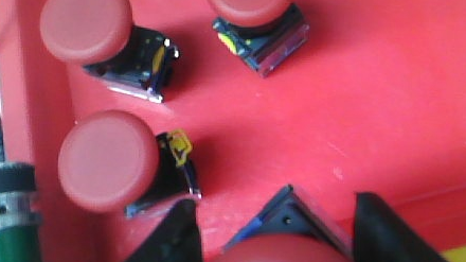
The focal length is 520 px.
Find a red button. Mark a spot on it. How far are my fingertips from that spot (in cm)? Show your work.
Where the fingertips would meet: pixel (286, 238), depth ≈ 11.7 cm
Red button: pixel (108, 160), depth ≈ 19.6 cm
Ahead = object depth − fingertip depth = 19.6 − 11.7 = 7.9 cm
Right of the fingertips ≈ -6.5 cm
Down from the fingertips ≈ -0.7 cm
Straight-line distance = √(ahead² + right² + down²) = √(7.9² + (-6.5)² + (-0.7)²) = 10.3 cm
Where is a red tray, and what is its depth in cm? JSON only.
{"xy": [449, 86], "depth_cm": 27.1}
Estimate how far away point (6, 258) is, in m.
0.199
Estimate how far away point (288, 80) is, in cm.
28.0
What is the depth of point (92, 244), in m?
0.259
